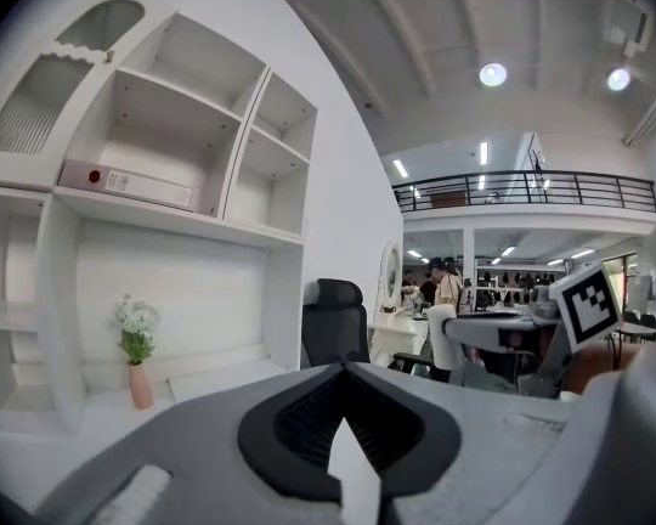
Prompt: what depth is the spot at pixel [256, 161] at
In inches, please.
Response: Approximately 26.1 inches.

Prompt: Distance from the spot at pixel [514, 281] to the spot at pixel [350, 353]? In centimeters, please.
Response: About 441.3 centimeters apart.

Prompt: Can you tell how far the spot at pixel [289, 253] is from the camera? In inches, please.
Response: It's roughly 27.7 inches from the lens.

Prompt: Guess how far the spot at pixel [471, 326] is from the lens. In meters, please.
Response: I'd say 0.157 meters.

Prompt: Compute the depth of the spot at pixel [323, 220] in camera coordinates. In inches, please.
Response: I'd say 43.1 inches.

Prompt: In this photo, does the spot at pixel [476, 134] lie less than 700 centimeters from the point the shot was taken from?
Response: yes

